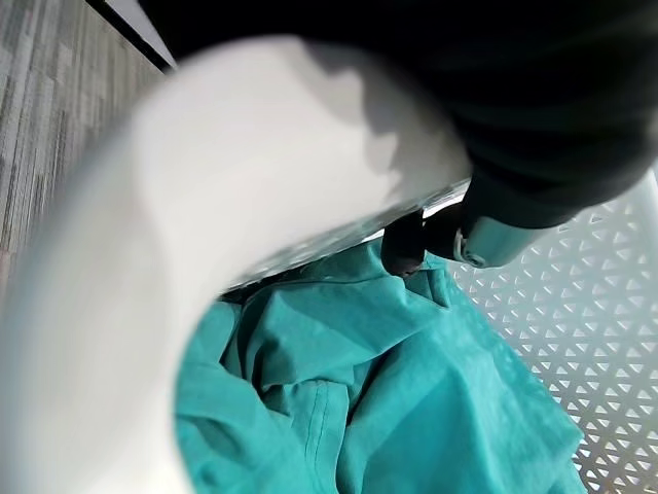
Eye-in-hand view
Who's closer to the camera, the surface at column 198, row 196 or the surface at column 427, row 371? The surface at column 198, row 196.
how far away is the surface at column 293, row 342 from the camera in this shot 14.3 centimetres.
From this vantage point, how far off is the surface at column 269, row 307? 14.5 centimetres.
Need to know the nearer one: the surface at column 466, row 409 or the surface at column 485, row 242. The surface at column 485, row 242.
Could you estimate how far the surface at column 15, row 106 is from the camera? 71.5 centimetres.
